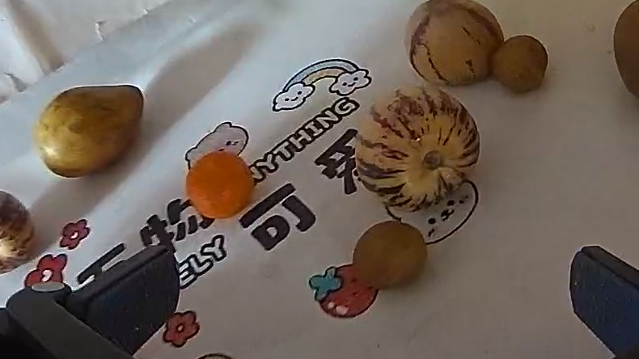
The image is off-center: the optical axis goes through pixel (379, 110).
[request] camera frame is x right, y down, z forward. where is the striped melon, in cm?
[reply] (1.8, 1.7, 24.2)
